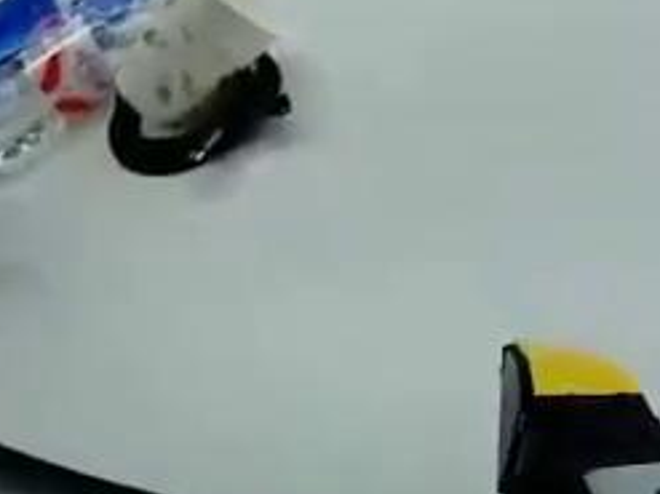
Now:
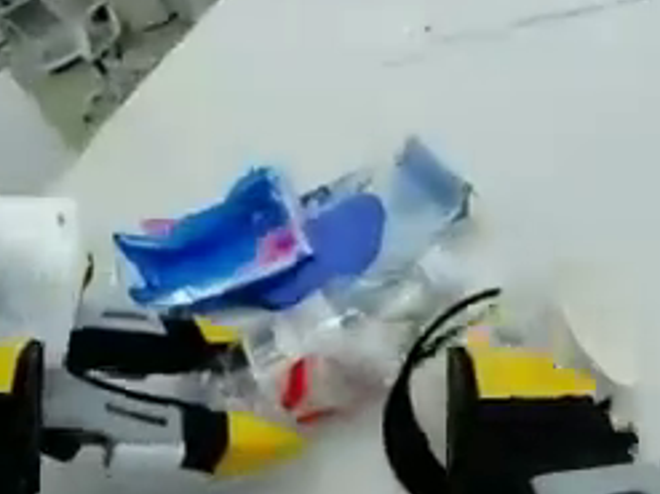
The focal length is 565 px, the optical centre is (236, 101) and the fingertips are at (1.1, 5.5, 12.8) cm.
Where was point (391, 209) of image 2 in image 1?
out of view
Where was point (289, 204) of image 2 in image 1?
out of view
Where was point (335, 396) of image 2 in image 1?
[80, 100]
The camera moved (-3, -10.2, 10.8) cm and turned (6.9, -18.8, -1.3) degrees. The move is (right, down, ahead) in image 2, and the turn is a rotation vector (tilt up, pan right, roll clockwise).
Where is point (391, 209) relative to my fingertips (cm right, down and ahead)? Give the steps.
Same point in image 1: out of view, so can't triangulate
Depth ~ 35.6 cm
Right of the camera ~ 10.2 cm
Down from the camera ~ 7.1 cm
From the fingertips = (right, down, depth) - fingertips = (10.2, 7.1, 35.6) - (1.1, 5.5, 12.8) = (9.1, 1.6, 22.8) cm
Between the fingers? no
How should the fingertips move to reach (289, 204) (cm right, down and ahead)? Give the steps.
Same point in image 1: out of view, so can't triangulate
Depth ~ 38.1 cm
Right of the camera ~ 3.7 cm
Down from the camera ~ 7.1 cm
From the fingertips = (right, down, depth) - fingertips = (3.7, 7.1, 38.1) - (1.1, 5.5, 12.8) = (2.6, 1.6, 25.3) cm
Between the fingers? no
